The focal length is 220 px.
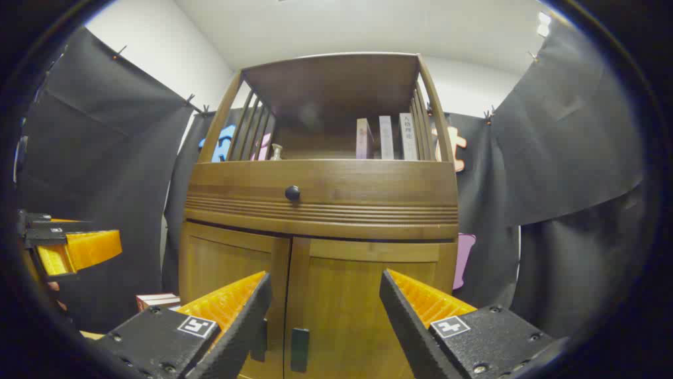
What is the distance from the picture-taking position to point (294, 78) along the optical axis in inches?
26.81

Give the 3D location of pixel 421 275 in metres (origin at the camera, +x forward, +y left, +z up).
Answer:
(0.286, -0.133, -0.150)

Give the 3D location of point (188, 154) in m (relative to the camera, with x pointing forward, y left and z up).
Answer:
(0.971, 0.833, 0.230)

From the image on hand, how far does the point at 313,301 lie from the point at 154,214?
1.015 metres

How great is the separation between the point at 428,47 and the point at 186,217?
2421 millimetres

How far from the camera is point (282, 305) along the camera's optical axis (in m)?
0.303

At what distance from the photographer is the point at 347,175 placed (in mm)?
363

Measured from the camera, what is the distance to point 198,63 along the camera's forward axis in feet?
4.176

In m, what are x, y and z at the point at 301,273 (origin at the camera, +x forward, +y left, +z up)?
(0.315, 0.055, -0.154)

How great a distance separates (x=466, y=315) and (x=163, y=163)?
128.9cm

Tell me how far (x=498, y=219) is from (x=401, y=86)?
87.2cm

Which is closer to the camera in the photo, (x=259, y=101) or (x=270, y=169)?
(x=270, y=169)

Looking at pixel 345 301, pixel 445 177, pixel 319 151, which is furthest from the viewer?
pixel 319 151

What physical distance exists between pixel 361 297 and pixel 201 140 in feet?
3.882

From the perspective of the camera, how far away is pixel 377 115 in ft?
2.746

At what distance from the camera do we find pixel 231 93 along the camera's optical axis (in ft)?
1.803

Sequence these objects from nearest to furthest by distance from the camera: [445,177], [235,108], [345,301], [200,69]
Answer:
[345,301]
[445,177]
[235,108]
[200,69]

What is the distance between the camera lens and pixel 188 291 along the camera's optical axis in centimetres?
32.3

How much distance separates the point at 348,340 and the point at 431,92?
647 millimetres

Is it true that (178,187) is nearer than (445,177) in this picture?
No

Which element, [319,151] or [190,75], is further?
[190,75]

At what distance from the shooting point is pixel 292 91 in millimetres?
755

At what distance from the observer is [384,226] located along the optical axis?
1.052ft
